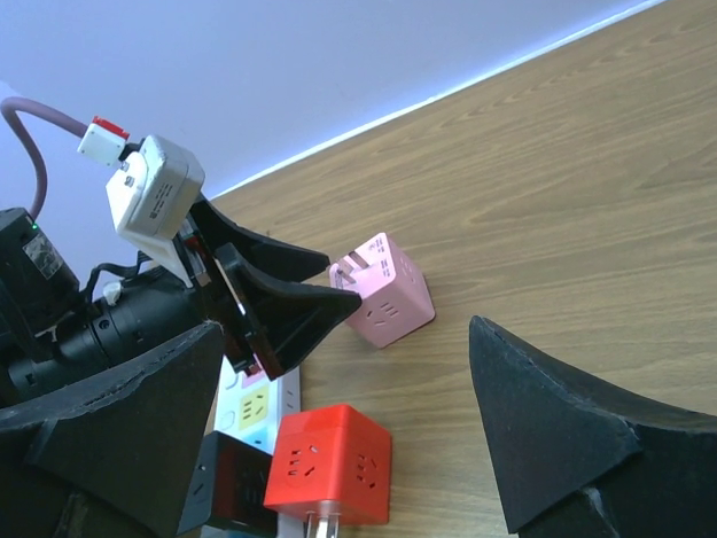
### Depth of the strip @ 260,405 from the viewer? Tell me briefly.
I'd say 37.8 centimeters.

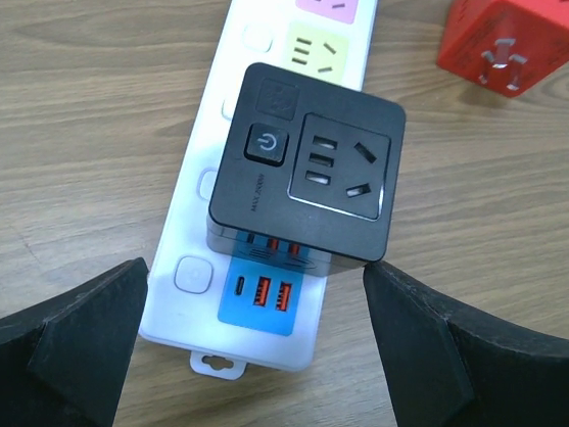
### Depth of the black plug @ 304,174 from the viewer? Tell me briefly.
I'd say 13.0 centimeters.

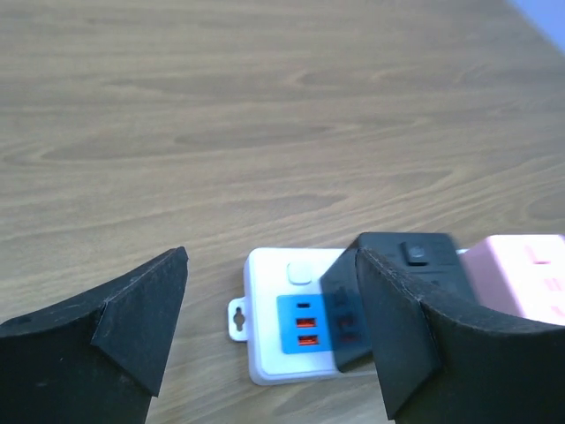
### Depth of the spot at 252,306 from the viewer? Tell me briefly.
I'd say 20.1 centimeters.

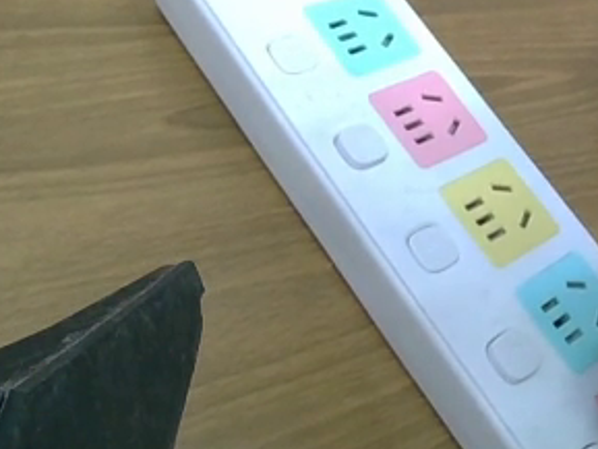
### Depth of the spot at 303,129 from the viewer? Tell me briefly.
I'd say 26.4 centimeters.

